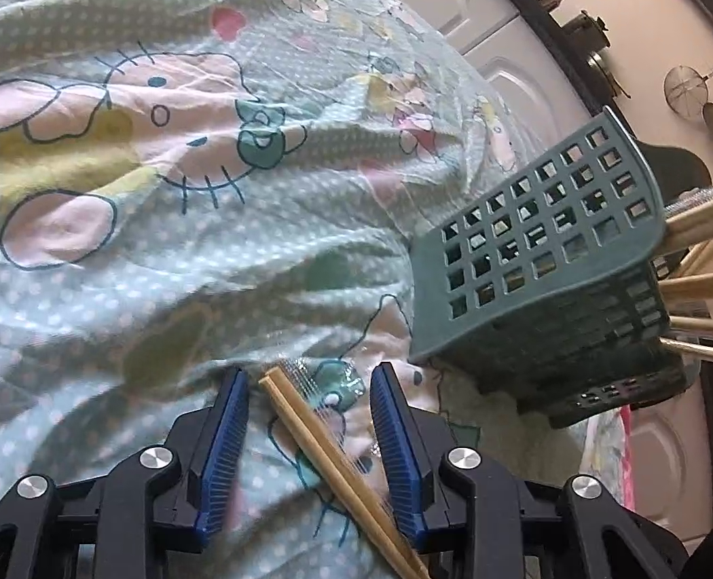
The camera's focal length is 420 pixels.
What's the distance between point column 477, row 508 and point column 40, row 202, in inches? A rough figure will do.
~5 inches
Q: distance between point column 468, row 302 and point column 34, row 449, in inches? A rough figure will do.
~6 inches
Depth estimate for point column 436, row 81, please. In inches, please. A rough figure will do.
~14 inches
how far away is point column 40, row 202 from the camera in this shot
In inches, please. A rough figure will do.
~4 inches
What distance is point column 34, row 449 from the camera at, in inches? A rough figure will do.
~3 inches
